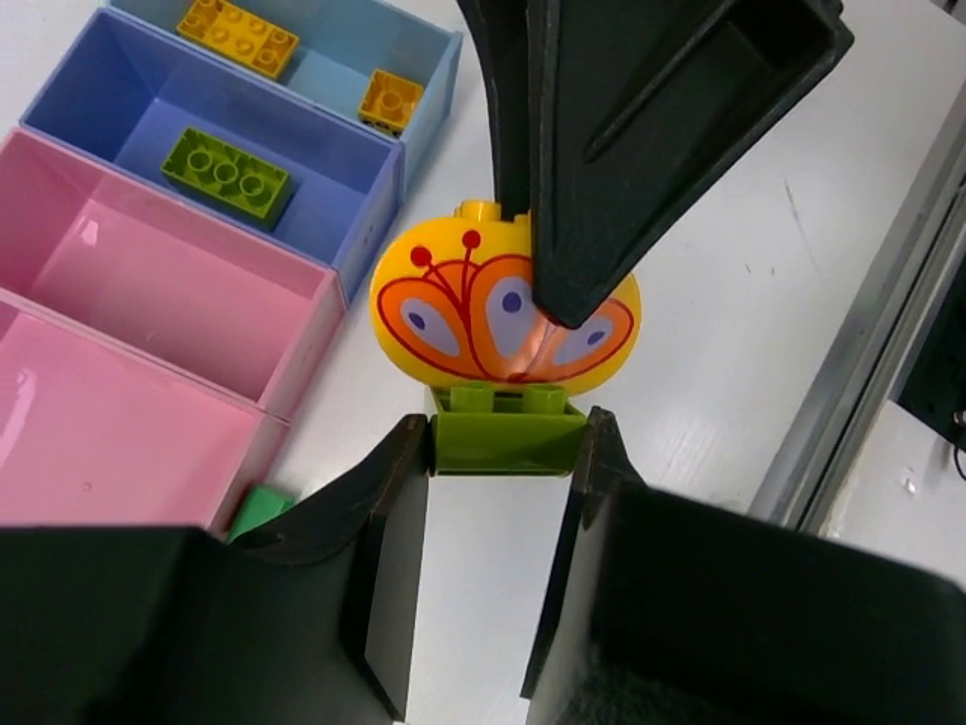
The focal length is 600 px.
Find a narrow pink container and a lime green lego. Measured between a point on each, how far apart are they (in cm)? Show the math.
Narrow pink container: pixel (101, 249), depth: about 33.9 cm
Lime green lego: pixel (216, 172), depth: about 33.7 cm
Gap in the image plane: about 8.1 cm
Depth gap = 33.9 - 33.7 = 0.2 cm
Total distance = sqrt(gap in the image plane^2 + depth gap^2) = sqrt(8.1^2 + 0.2^2) = 8.1 cm
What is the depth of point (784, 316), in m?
0.40
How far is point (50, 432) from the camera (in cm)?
31.9
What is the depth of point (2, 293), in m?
0.26
